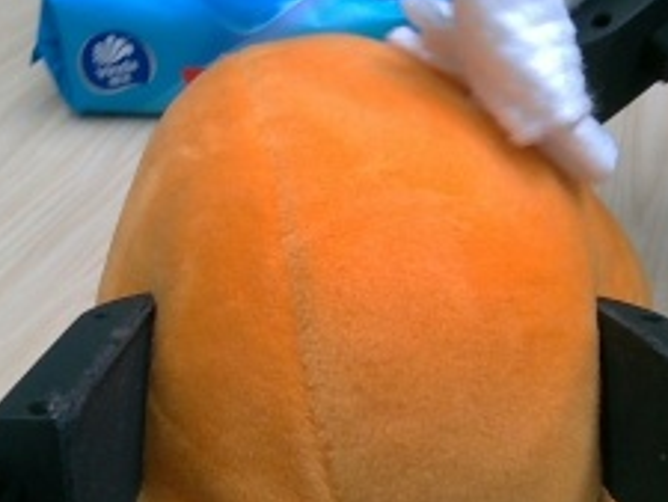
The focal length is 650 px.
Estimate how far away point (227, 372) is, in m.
0.078
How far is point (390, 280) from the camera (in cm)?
7.6
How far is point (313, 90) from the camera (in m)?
0.090
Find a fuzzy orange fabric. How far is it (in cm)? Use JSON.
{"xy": [372, 256], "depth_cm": 7.6}
